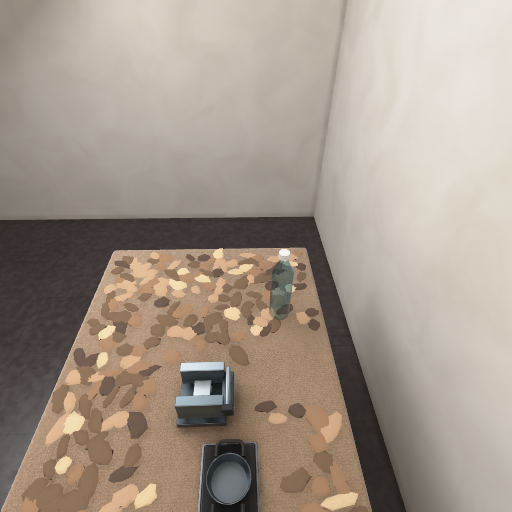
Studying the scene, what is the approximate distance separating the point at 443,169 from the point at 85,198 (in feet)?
9.000

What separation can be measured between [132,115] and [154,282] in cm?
163.9

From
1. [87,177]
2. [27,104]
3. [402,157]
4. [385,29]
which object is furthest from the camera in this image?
[87,177]

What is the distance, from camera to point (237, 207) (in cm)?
300.9

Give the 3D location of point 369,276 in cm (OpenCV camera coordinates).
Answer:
(60.4, 10.9, 178.4)

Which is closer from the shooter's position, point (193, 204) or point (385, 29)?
point (385, 29)

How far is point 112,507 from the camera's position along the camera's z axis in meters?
0.806

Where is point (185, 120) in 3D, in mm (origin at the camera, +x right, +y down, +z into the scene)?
(-525, -1009, 2497)

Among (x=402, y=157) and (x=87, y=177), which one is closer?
(x=402, y=157)

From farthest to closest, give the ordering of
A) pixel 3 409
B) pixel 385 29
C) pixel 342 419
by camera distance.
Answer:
pixel 3 409 → pixel 385 29 → pixel 342 419

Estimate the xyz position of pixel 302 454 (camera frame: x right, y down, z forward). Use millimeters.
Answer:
(125, 535, 904)

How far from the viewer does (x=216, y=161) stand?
8.914ft

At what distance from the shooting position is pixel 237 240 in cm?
281.5

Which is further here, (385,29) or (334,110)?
(334,110)

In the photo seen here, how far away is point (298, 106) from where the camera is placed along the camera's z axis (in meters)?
2.468

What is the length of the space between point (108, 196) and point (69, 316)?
1147 millimetres

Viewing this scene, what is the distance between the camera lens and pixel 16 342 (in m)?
2.020

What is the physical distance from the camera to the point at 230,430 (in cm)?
94.8

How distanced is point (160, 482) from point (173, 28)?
2.403 m

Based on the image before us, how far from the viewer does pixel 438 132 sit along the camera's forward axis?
3.759 feet

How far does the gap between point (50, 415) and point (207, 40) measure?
223.5cm

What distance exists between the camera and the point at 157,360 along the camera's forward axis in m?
1.113

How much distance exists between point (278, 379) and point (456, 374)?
569 mm
